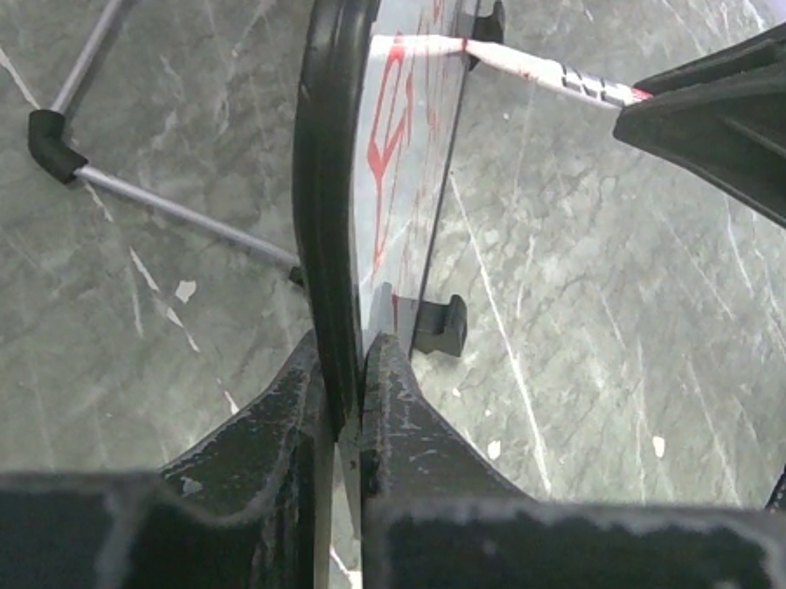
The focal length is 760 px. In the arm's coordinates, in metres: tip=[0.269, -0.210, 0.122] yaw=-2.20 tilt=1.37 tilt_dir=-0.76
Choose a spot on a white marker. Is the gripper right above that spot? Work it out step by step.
White marker: at (549, 74)
Where the gripper would land: (171, 448)
Gap right in the image ≈ 0.092 m
Gap up in the image ≈ 0.129 m
Image right, in the arm's axes = (cos(yaw), sin(yaw)) = (cos(-2.20), sin(-2.20)) = (-0.589, -0.808)
Image up, in the arm's axes = (-sin(yaw), cos(yaw)) = (0.808, -0.589)
Move = gap right × image right + gap up × image up = 0.092 × (-0.589, -0.808) + 0.129 × (0.808, -0.589) = (0.050, -0.150) m
Target = tip + move = (0.269, -0.210) + (0.050, -0.150) = (0.319, -0.360) m
Length of the move = √(0.050² + (-0.150)²) = 0.158 m
Lined up (within 0.02 m)? 0.158 ≥ 0.02, so no
